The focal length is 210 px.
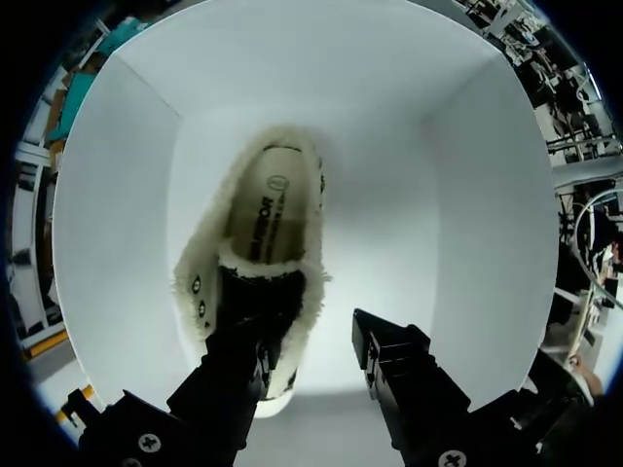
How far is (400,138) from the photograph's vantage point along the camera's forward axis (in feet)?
0.624

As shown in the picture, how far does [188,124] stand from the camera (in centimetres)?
16.3

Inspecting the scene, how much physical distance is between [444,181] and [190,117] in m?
0.276

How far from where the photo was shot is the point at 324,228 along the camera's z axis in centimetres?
18.4

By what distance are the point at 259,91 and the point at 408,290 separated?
9.79 inches

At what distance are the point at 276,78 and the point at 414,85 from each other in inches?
4.98

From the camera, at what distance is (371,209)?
0.617ft

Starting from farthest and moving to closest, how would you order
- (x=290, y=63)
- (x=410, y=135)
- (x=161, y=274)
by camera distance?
1. (x=410, y=135)
2. (x=161, y=274)
3. (x=290, y=63)

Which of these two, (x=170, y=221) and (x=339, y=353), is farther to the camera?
(x=339, y=353)

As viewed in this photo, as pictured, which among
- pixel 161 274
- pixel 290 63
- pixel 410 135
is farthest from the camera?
pixel 410 135

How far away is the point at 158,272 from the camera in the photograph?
0.522 feet

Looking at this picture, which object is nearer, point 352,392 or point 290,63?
point 290,63

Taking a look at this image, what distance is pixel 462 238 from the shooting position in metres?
0.153

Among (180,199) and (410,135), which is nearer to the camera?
(180,199)

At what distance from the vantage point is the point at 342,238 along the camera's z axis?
0.609ft

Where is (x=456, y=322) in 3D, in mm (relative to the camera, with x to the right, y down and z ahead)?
(132, 79, 152)

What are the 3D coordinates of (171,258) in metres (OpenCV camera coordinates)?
(-0.144, 0.019, 0.167)

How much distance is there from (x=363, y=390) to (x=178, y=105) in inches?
15.05

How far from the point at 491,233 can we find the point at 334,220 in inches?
5.39

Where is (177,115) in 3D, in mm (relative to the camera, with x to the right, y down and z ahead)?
(-154, -137, 157)

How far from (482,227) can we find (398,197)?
0.089 m

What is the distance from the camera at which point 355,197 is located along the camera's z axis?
186 millimetres

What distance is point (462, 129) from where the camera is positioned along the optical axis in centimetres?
13.1
